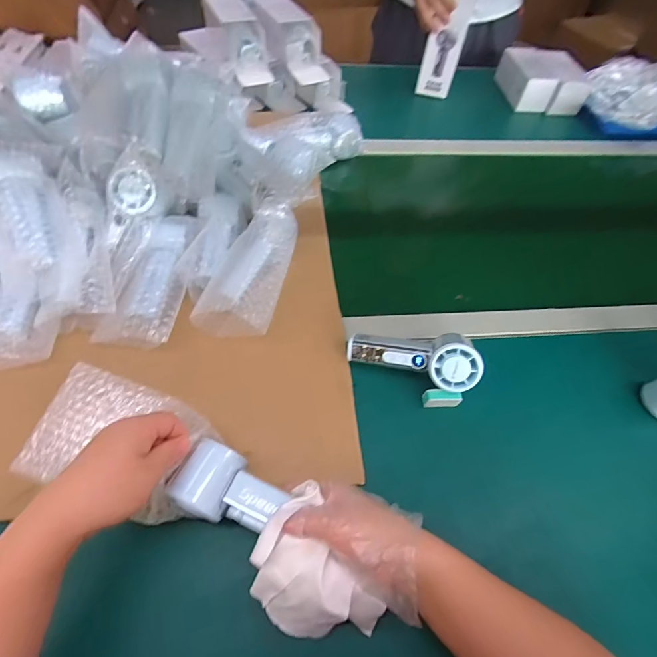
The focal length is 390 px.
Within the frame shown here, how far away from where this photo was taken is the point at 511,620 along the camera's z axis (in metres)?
0.30

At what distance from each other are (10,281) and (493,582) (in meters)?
0.59

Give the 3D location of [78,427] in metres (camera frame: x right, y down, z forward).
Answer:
(-0.258, 0.102, 0.398)

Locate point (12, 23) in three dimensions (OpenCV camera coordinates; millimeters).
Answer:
(-671, -647, 821)

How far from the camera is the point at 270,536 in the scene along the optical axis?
1.056 feet

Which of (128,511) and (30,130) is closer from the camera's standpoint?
(128,511)

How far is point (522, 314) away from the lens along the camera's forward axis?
2.153 ft

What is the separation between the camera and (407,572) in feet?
0.93

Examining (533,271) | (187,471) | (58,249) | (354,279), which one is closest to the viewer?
(187,471)

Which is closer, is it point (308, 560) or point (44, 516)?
point (44, 516)

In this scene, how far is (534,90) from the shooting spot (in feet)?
2.78

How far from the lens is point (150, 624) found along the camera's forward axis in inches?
15.04

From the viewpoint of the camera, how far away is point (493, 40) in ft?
3.29

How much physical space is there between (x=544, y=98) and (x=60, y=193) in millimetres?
958

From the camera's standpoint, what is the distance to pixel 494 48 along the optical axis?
3.310 ft

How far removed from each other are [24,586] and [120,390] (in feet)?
0.65

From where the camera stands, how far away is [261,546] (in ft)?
1.05

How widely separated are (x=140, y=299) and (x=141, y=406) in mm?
130

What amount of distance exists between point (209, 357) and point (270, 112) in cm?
60.4

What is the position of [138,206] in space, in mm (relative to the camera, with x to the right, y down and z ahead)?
(-236, -152, 481)

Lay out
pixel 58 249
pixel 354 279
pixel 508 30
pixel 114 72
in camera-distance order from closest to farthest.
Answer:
pixel 58 249 < pixel 114 72 < pixel 508 30 < pixel 354 279

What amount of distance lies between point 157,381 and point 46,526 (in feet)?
0.70

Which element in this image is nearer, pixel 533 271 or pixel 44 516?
pixel 44 516
